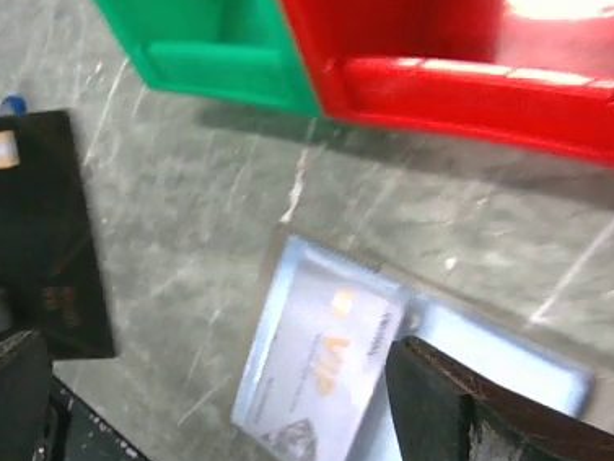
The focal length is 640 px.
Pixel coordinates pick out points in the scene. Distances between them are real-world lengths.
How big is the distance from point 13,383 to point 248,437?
0.655 feet

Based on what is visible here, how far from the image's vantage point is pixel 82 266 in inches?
8.08

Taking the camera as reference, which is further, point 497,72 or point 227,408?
point 227,408

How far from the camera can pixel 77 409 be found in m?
0.402

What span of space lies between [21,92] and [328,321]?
347mm

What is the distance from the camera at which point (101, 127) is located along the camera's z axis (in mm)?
408

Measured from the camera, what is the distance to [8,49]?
0.503 meters

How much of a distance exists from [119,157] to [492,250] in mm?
246

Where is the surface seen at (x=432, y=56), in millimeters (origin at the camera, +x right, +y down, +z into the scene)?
(47, -67, 257)

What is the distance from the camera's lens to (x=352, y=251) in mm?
278

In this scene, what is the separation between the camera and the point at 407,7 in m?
0.256

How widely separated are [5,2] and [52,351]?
409mm

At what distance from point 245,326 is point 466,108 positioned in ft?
0.520

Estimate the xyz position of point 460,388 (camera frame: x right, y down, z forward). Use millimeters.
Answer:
(25, 26, 107)

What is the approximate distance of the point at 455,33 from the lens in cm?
25.2

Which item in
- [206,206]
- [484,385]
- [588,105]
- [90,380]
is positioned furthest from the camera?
[90,380]

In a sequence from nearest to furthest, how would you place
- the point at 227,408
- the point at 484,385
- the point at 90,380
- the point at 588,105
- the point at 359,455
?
the point at 484,385 → the point at 588,105 → the point at 359,455 → the point at 227,408 → the point at 90,380

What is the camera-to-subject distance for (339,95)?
9.27 inches

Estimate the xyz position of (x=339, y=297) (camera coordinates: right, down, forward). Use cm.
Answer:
(1.3, 2.8, 26.6)

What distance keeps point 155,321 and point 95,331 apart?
0.482 feet

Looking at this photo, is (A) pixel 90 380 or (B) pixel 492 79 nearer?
(B) pixel 492 79

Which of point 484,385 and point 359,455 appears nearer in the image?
point 484,385

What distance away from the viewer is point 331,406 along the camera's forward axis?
265mm
